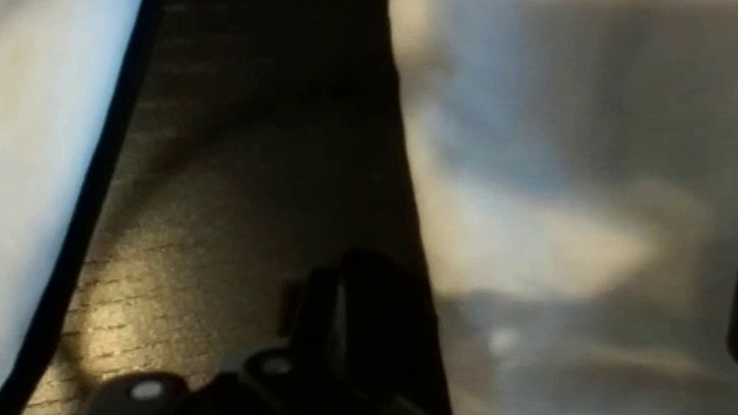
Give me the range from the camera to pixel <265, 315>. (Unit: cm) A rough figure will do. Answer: 18 centimetres
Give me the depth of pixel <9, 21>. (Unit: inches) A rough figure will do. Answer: 6 inches
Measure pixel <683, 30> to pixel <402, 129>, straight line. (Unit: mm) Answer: 73 millimetres
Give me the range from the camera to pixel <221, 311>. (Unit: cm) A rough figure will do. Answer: 18 centimetres
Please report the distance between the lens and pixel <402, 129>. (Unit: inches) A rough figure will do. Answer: 7 inches
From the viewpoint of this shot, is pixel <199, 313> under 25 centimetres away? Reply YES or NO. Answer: YES
